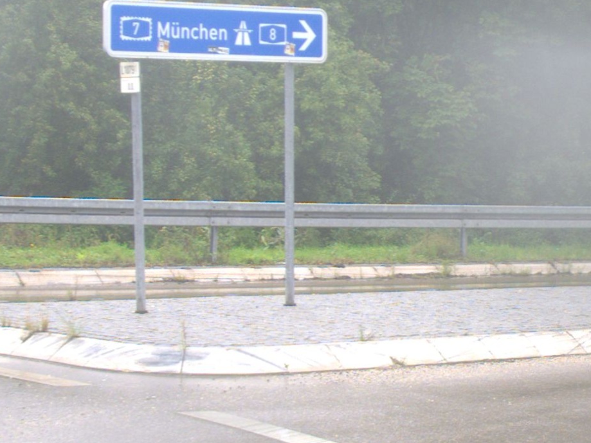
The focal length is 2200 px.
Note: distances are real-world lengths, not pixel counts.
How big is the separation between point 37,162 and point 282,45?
89.4 inches

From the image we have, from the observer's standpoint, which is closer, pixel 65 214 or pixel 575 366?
pixel 575 366

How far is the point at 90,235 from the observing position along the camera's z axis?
1771 centimetres

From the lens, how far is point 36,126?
58.1 ft

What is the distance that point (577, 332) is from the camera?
17561 millimetres

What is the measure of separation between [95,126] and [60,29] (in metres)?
0.83

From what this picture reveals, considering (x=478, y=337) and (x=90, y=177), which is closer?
(x=478, y=337)

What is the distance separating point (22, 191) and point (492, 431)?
4.34 m

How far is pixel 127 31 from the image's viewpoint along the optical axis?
57.4 feet

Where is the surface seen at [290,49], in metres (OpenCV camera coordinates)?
(-0.04, -1.43, 18.36)

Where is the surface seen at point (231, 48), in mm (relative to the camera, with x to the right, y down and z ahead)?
(-528, -1411, 18072)

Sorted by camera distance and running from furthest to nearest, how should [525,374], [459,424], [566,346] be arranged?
[459,424] > [566,346] > [525,374]

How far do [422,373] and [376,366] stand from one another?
328 mm

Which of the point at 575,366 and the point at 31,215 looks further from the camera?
the point at 31,215

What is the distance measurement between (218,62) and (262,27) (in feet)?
1.70

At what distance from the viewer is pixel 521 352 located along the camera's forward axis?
16.4 meters

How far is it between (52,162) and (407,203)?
117 inches

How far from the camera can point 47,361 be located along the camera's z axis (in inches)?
689

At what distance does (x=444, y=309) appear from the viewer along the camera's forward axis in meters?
18.6

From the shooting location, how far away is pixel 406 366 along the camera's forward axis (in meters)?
15.6

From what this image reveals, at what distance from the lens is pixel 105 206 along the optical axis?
58.5ft

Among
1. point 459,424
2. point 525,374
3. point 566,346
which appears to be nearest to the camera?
point 525,374

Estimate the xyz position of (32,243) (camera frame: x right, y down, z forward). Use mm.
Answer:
(-2107, 174, 17684)
